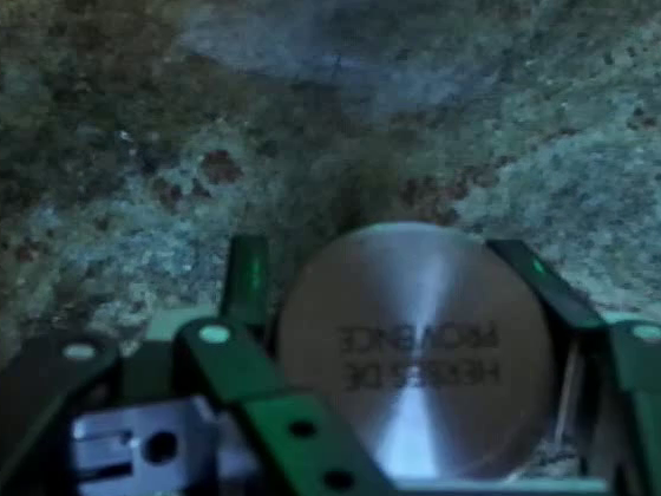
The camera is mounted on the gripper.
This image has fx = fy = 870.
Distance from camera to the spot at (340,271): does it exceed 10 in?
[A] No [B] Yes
A
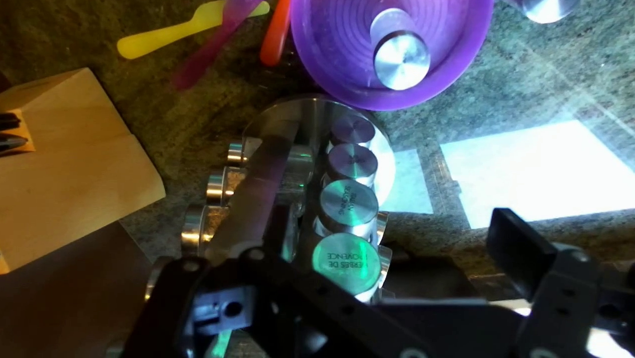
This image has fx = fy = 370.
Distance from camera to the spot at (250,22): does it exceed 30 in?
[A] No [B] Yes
A
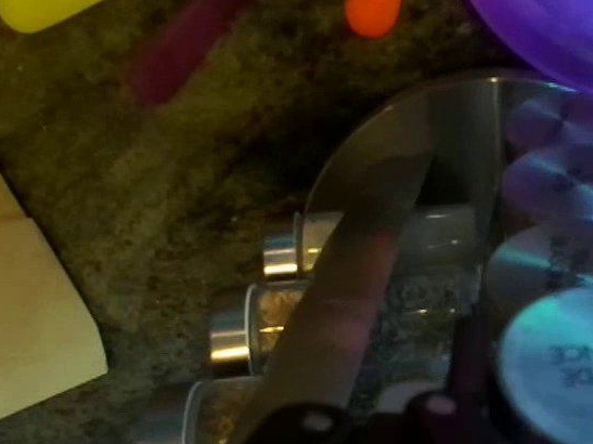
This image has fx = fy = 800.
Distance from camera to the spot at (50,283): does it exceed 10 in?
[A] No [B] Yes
B
